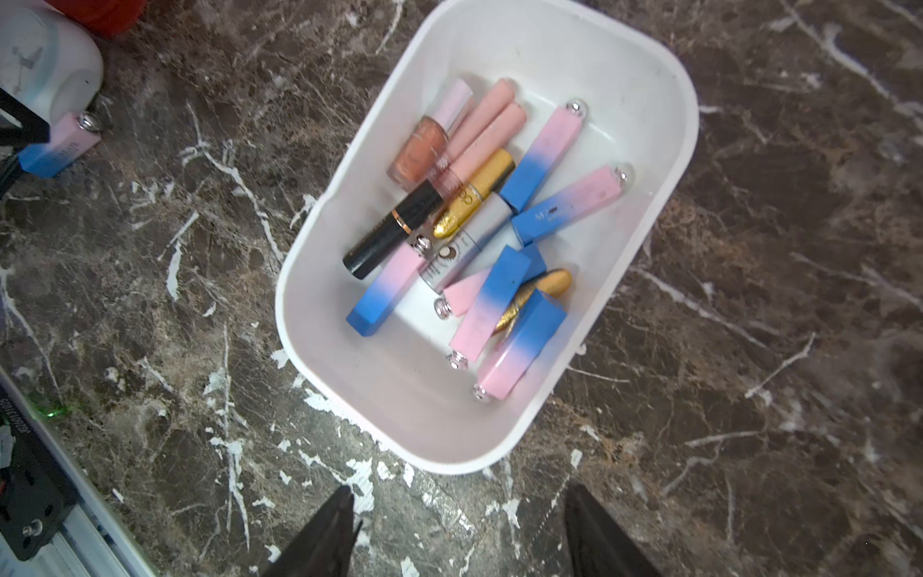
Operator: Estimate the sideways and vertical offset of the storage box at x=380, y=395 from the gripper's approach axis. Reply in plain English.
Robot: It's 2.0 inches left and 2.4 inches down.
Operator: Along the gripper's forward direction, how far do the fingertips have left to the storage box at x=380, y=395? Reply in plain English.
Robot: I'd say 3.7 inches.
